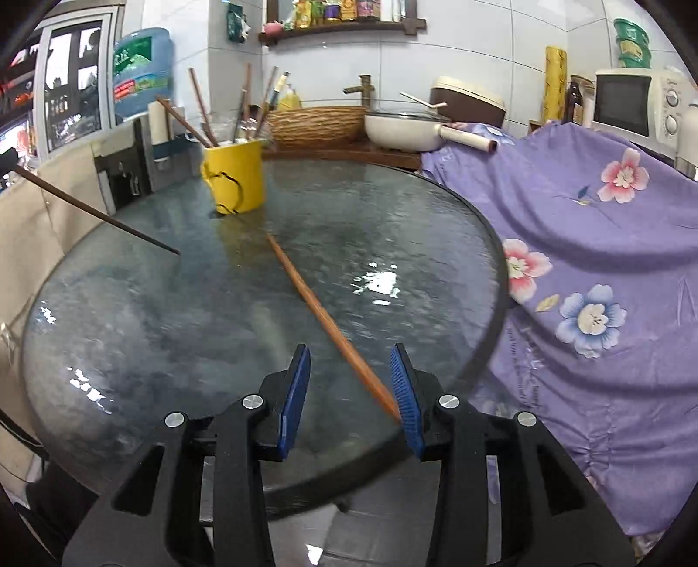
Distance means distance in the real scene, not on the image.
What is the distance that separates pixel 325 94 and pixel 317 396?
130.5cm

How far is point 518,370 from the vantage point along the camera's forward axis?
0.450 metres

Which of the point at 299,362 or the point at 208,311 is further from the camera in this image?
the point at 208,311

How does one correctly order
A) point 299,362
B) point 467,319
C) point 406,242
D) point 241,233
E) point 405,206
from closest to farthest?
point 299,362
point 467,319
point 406,242
point 241,233
point 405,206

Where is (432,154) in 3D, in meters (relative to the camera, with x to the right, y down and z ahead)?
(0.255, -0.384, 0.721)

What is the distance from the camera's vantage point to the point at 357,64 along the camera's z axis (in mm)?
921

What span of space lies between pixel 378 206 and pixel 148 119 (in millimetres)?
962

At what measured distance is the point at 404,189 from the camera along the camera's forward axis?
450 mm

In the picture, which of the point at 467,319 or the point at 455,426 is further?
the point at 467,319

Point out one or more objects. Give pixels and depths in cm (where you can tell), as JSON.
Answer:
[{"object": "purple flowered cloth", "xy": [588, 226]}, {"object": "yellow mug", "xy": [235, 178], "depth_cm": 33.9}]

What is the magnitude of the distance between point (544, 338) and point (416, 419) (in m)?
0.477

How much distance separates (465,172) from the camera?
0.649 meters

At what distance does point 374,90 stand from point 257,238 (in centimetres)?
107.8

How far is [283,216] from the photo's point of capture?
36.0cm

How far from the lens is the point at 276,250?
28.3cm

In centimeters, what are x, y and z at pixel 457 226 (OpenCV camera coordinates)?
(14.6, -7.4, 33.5)

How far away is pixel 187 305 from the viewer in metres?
0.211

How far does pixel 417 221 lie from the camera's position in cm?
34.2
